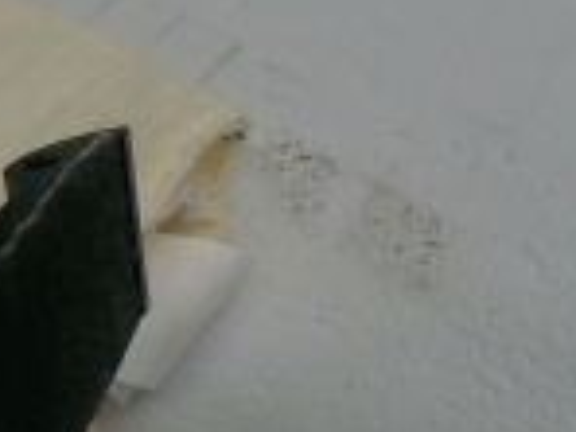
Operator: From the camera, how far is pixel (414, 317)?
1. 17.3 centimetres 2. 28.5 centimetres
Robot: 1
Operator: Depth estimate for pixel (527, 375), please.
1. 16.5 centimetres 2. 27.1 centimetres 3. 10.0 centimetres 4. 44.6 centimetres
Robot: 1
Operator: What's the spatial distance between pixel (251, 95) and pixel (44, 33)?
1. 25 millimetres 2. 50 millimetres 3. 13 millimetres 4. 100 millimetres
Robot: 2
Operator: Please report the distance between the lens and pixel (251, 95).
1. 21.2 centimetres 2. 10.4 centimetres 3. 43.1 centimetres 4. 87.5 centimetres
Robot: 1
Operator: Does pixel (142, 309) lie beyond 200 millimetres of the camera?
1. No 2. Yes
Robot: 1
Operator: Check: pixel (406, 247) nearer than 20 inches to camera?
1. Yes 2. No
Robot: 1
